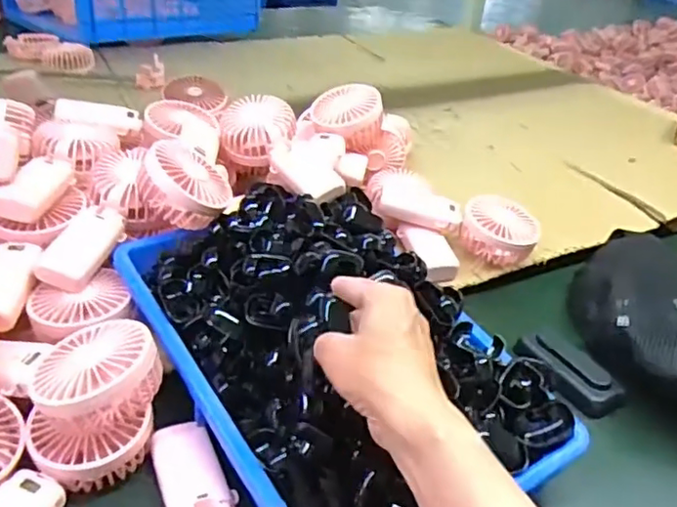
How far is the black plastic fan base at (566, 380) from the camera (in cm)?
60.5
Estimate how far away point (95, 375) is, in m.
0.435
